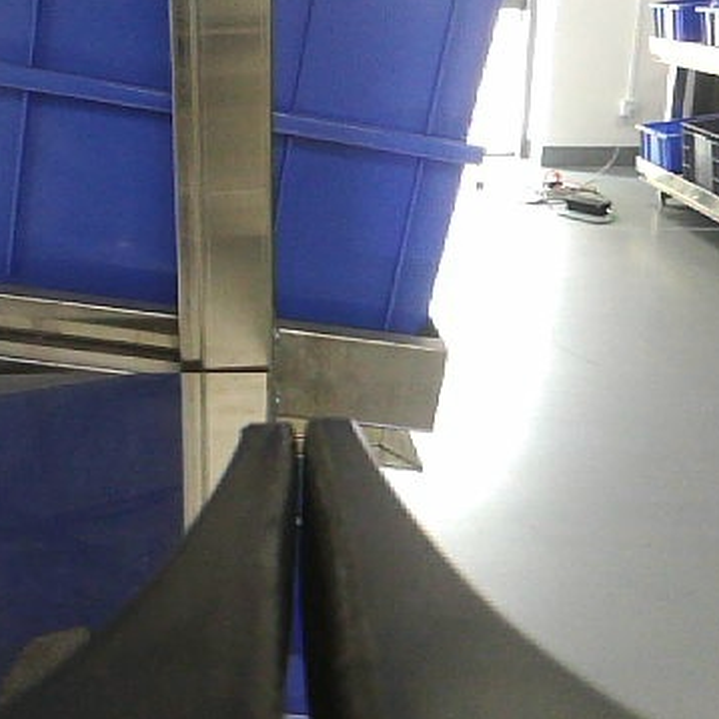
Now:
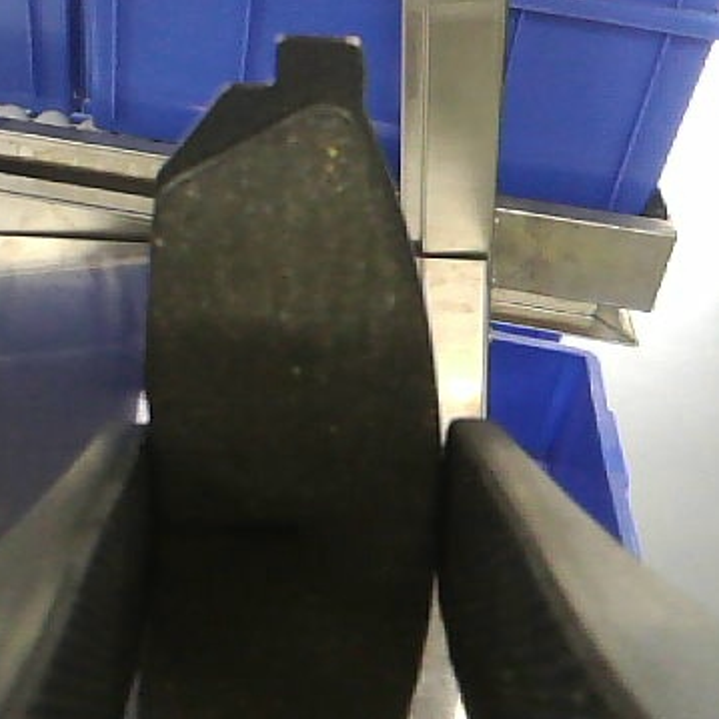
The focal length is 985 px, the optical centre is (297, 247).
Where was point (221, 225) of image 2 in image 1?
moved
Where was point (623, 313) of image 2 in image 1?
[405, 434]
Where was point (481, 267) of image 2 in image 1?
[263, 378]
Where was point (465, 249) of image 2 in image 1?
[247, 364]
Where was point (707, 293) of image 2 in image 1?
[499, 498]
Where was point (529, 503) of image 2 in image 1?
on the gripper
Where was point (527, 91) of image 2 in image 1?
[300, 217]
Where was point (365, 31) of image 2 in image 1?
[140, 157]
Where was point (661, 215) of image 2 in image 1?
[433, 335]
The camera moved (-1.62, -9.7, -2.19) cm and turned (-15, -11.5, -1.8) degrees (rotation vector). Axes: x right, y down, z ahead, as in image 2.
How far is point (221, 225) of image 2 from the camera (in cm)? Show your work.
Same point in image 1: it moved, so can't triangulate
Depth ≈ 11.0 cm
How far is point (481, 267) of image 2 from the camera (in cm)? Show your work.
Same point in image 1: (263, 378)
Lens distortion: small
With the camera's turn undone = (263, 378) rotated by (15, 11.5, 1.8) degrees = (463, 120)
Parallax in y = 120 - 267 = -147 px
Pixels from centre = 120 - 247 = -127 px
Depth = (focal length × move down - pixels from centre × move ahead) / parallax = (985 × (-9.7) - (-127) × (-2.19)) / (-147) = (-9554.5 - 278.13) / (-147) = -9832.63 / (-147) = 66.9 cm
